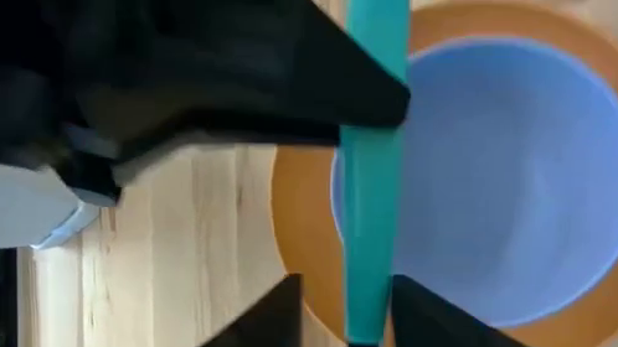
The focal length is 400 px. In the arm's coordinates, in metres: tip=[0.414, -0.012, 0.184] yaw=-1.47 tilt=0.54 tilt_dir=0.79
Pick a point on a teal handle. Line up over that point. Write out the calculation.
Teal handle: pixel (367, 216)
Spot straight below the gripper: (354, 295)
Error right in the picture ~ 0.006 m
Error up in the picture ~ 0.021 m
Picture right, in the arm's axes = (cos(yaw), sin(yaw)) = (cos(-1.47), sin(-1.47)) = (0.101, -0.995)
Picture up, in the arm's axes = (-sin(yaw), cos(yaw)) = (0.995, 0.101)
Move = error right * picture right + error up * picture up = 0.006 * (0.101, -0.995) + 0.021 * (0.995, 0.101) = (0.022, -0.004) m
New position = tip + move = (0.414, -0.012) + (0.022, -0.004) = (0.436, -0.016) m
Distance to move = sqrt(0.022**2 + (-0.004)**2) = 0.022 m
Lined up already (within 0.02 m)? 0.022 >= 0.02, so no
